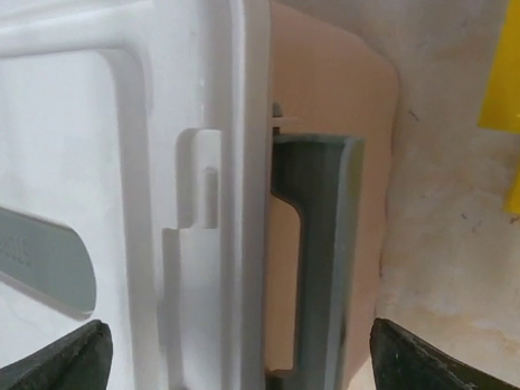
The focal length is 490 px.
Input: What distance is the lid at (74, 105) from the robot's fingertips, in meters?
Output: 0.086
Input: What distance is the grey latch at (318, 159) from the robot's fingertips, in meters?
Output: 0.056
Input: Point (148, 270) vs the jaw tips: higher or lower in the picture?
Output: higher
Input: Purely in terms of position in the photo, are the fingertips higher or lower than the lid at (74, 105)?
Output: lower
